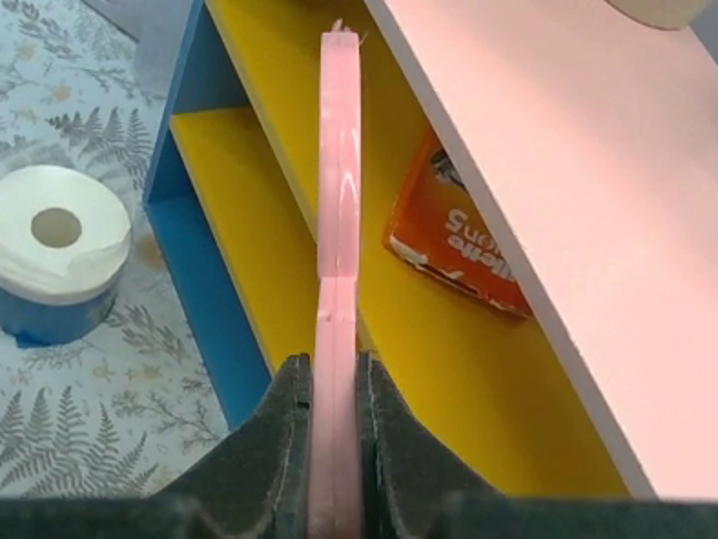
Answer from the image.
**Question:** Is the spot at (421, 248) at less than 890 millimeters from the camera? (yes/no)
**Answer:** Yes.

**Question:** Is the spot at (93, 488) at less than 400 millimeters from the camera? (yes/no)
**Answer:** No.

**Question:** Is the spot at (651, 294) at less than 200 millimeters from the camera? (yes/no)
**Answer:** No.

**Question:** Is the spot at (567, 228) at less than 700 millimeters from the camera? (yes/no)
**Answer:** Yes.

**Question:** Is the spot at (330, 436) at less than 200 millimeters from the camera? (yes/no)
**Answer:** Yes.

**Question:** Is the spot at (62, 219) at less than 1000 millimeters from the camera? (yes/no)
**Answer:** Yes.

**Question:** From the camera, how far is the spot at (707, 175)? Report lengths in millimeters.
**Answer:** Looks like 343 millimeters.

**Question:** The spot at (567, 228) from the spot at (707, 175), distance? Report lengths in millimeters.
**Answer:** It comes to 104 millimeters.

